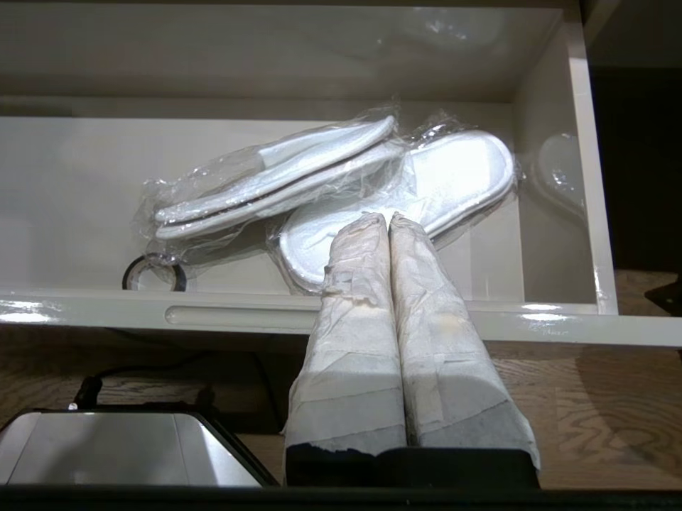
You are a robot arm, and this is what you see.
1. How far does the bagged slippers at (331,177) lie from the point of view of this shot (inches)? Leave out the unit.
16.5
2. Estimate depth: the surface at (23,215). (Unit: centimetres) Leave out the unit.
51.6
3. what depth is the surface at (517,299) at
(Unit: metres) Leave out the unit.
0.455
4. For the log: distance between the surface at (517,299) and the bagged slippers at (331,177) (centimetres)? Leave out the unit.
22.1
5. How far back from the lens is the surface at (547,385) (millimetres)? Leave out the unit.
805
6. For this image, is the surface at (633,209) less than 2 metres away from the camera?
yes
